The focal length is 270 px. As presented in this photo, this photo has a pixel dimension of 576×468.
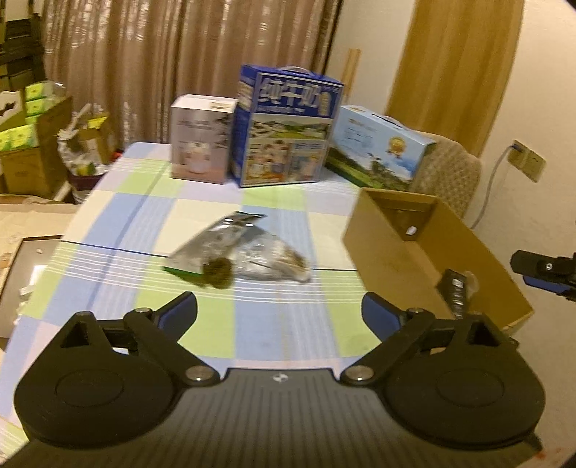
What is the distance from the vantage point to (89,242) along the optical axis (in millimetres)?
399

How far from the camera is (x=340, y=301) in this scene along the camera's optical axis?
0.437m

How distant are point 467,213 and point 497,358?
46.07 inches

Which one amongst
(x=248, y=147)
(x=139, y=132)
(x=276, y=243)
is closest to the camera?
(x=276, y=243)

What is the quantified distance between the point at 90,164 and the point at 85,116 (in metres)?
0.247

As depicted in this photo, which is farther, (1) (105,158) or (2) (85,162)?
(1) (105,158)

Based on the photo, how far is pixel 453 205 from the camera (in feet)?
3.113

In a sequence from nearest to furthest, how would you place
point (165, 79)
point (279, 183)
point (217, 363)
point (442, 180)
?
point (217, 363) < point (279, 183) < point (442, 180) < point (165, 79)

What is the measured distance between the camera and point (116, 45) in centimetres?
106.1

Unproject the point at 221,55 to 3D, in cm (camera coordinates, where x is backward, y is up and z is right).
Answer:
(-124.8, 99.3, -36.7)

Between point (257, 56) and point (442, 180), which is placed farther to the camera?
point (257, 56)

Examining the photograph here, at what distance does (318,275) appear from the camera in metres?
0.474

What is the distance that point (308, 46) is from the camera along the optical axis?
1232mm

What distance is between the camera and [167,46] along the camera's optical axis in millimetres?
1124

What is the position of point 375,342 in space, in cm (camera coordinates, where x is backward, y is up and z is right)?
(-38.1, -16.7, 13.5)

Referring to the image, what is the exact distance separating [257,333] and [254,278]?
104 mm

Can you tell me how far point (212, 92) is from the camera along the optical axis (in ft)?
4.521

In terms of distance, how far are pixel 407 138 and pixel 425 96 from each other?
10.94 inches

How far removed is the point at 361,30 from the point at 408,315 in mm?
1247

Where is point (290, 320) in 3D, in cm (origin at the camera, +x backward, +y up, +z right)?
(-38.9, -12.7, 0.4)

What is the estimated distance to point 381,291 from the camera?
41.9 cm

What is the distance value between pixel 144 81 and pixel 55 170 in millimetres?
770

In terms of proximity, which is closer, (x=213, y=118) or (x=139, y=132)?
(x=213, y=118)
